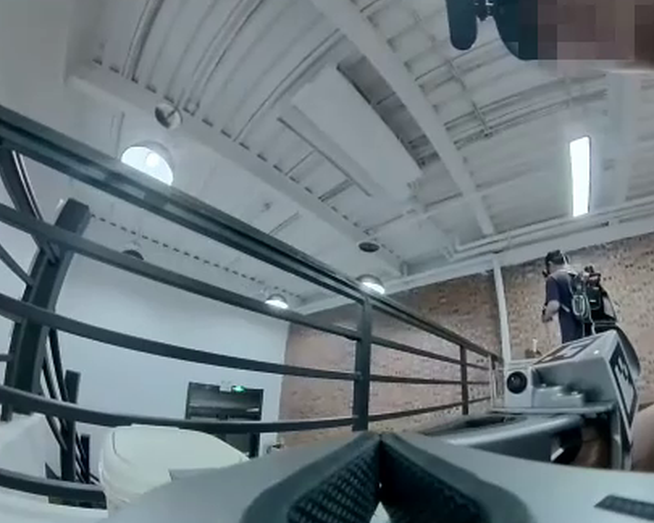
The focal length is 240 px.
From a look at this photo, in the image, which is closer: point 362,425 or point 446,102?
point 362,425

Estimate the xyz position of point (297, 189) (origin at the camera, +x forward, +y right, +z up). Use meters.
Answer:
(4.020, -0.478, 1.159)

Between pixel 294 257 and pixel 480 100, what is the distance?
2921mm

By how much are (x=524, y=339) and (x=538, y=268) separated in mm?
1363

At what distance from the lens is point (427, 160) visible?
126.25 inches

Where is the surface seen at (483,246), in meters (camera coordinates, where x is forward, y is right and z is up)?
(3.906, 2.815, 0.378)

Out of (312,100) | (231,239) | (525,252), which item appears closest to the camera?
(231,239)

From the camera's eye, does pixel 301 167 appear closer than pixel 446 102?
No

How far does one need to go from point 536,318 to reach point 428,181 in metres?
2.946

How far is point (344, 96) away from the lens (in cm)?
236.4

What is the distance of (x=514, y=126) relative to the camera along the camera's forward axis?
2.397 meters

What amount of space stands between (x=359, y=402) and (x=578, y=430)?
48.37 inches

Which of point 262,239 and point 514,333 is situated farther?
point 514,333

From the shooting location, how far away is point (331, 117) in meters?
2.590

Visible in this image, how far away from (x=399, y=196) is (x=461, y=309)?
2.546 m

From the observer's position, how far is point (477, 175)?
3.157 m

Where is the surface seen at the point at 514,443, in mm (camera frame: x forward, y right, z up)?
(78, 93, -91)

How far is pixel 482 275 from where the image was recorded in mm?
4176

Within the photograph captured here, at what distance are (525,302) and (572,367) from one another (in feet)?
15.080

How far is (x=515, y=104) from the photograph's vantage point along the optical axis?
2.166m

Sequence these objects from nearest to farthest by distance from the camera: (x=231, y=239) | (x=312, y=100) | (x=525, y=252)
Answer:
1. (x=231, y=239)
2. (x=312, y=100)
3. (x=525, y=252)

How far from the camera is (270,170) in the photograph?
148.10 inches

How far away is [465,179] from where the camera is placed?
2988 mm
